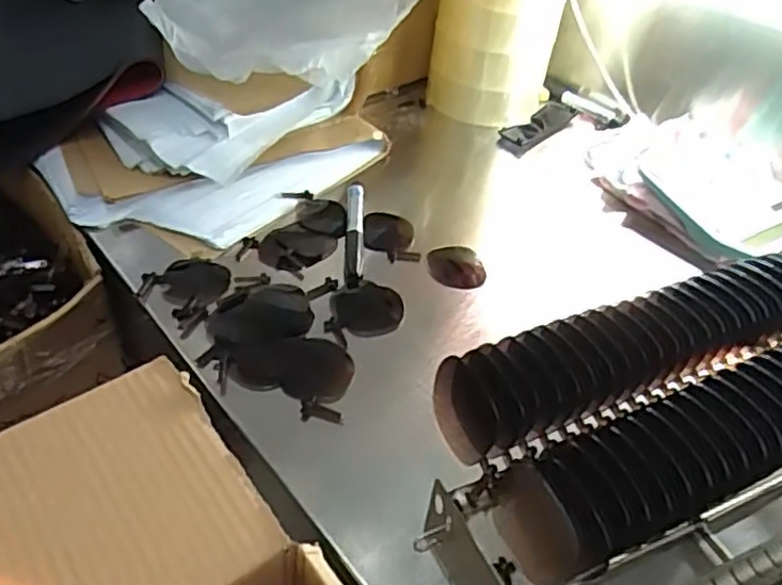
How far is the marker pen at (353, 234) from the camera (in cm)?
61.8
